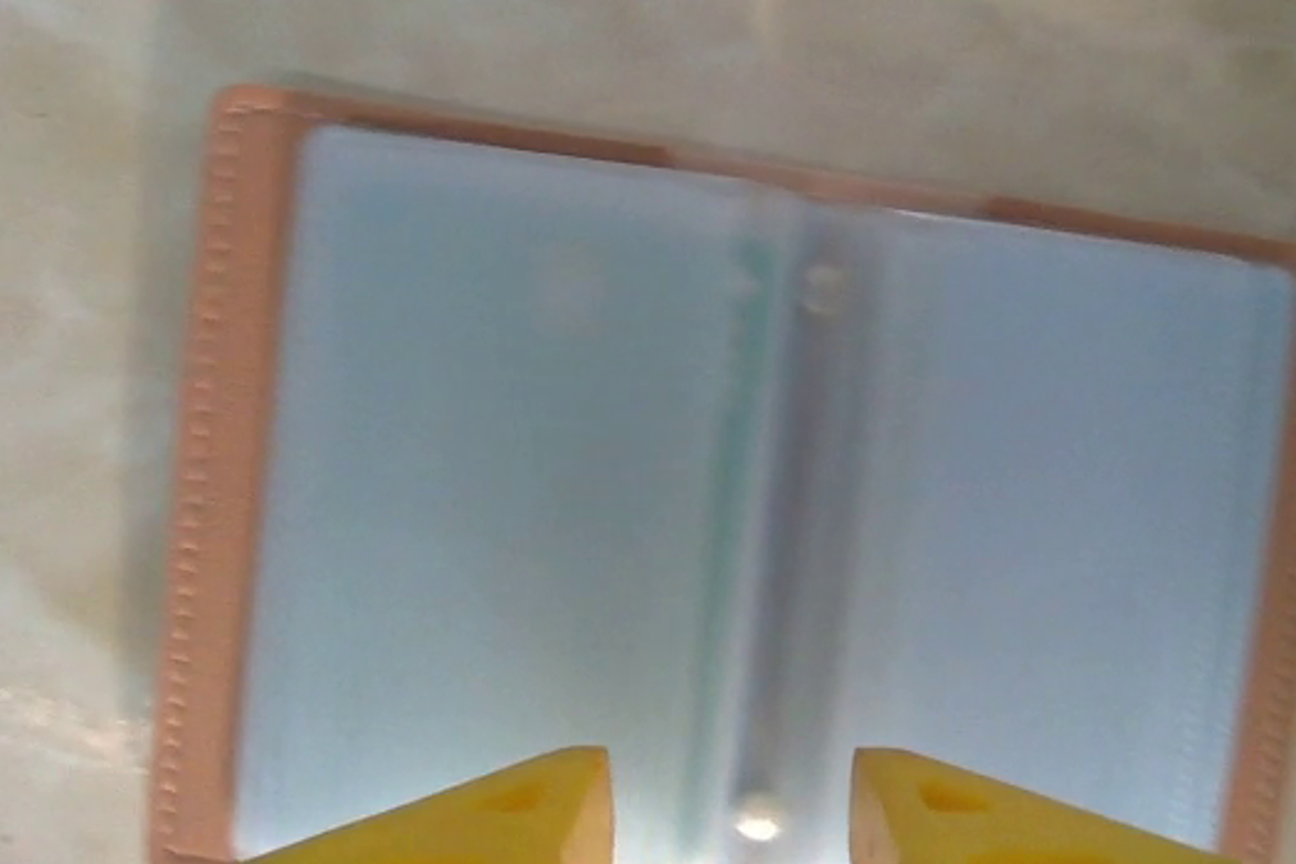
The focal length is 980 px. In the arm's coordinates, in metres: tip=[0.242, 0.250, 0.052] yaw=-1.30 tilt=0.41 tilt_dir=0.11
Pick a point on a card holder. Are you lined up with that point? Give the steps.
Card holder: at (556, 519)
Where the gripper would land: (713, 684)
Gap right in the image ≈ -0.021 m
Gap up in the image ≈ 0.022 m
Image right, in the arm's axes = (cos(yaw), sin(yaw)) = (cos(-1.30), sin(-1.30)) = (0.267, -0.964)
Image up, in the arm's axes = (-sin(yaw), cos(yaw)) = (0.964, 0.267)
Move = gap right × image right + gap up × image up = -0.021 × (0.267, -0.964) + 0.022 × (0.964, 0.267) = (0.016, 0.026) m
New position = tip + move = (0.242, 0.250) + (0.016, 0.026) = (0.258, 0.276) m
Distance to move = √(0.016² + 0.026²) = 0.031 m
Lined up (within 0.02 m)? 0.031 ≥ 0.02, so no
